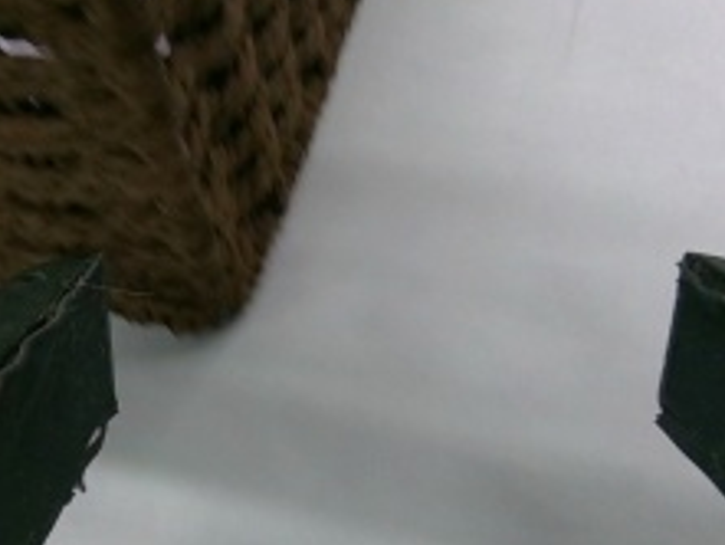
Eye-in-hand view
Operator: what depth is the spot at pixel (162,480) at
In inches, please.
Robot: approx. 4.9 in
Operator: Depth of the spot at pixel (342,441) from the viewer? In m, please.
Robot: approx. 0.131 m
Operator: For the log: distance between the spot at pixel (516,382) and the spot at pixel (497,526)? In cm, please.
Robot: approx. 2.8 cm
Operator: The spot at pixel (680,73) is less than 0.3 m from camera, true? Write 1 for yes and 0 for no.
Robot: 1
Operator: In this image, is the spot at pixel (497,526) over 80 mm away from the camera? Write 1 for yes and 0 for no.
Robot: 1
